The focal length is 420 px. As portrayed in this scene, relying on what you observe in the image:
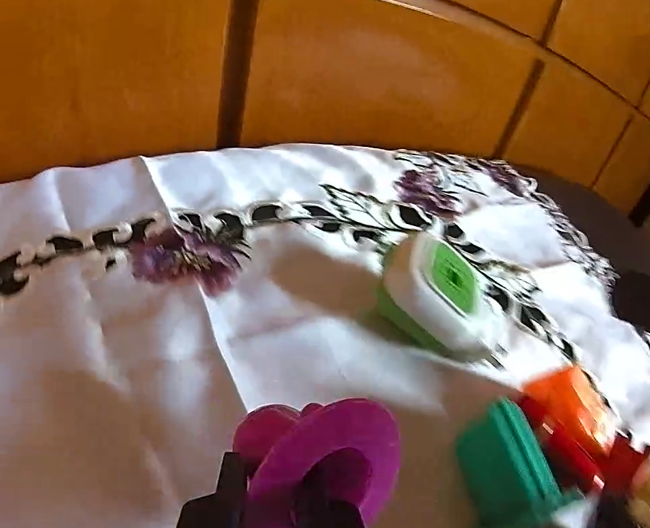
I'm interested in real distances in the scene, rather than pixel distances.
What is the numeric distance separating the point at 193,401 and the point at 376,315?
11.2cm

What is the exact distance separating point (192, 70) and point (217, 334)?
24.3 cm

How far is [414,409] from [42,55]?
0.35 meters

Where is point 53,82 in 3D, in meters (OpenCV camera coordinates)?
(-0.200, -0.157, 0.255)

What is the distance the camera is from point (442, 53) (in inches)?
16.07

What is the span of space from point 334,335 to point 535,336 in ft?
0.50

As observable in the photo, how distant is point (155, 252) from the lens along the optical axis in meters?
0.22

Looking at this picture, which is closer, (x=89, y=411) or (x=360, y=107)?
(x=89, y=411)

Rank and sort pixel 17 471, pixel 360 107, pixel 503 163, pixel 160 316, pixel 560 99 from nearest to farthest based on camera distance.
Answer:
pixel 17 471 → pixel 160 316 → pixel 360 107 → pixel 503 163 → pixel 560 99

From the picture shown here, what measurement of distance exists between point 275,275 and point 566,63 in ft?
1.84

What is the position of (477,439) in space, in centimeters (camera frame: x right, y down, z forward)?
(7.0, 7.4, 16.5)

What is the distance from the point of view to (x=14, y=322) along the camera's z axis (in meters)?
0.16

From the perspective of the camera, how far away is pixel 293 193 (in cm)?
29.5

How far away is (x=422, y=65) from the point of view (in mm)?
409

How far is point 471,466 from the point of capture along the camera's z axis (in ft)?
0.54

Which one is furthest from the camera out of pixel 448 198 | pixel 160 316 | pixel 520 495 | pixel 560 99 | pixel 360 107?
pixel 560 99

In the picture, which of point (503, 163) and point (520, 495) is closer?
point (520, 495)

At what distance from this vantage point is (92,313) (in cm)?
17.8

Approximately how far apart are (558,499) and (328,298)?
0.15 meters

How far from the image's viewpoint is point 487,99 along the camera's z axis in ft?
1.58

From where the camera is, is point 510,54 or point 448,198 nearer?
point 448,198

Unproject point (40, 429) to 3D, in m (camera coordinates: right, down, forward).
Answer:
(-0.114, 0.062, 0.129)

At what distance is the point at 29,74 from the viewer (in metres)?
0.24
